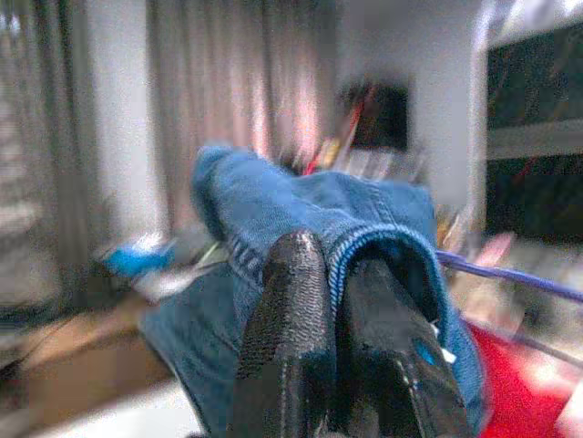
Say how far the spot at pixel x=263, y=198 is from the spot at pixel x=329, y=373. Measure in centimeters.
9.8 cm
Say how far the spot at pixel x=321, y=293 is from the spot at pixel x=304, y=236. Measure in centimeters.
1.7 cm
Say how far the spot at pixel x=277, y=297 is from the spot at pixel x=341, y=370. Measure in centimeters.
1.8 cm
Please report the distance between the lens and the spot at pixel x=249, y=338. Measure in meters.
0.064 m
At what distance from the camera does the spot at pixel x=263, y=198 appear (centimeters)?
15.1 cm
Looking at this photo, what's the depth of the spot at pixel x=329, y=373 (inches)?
2.4 in
